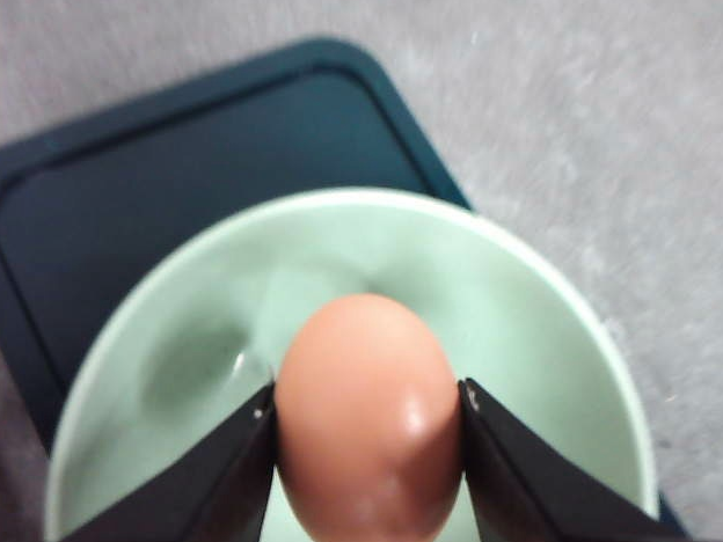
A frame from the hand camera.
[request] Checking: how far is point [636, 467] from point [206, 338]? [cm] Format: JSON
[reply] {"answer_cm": 11.4}
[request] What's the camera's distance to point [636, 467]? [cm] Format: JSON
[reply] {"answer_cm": 12.6}
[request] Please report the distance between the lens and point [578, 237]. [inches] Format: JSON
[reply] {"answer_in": 8.5}
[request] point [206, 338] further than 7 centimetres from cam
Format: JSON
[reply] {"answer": true}
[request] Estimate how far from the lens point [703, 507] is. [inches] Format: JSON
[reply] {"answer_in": 7.5}
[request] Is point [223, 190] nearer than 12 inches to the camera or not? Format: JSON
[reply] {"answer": true}
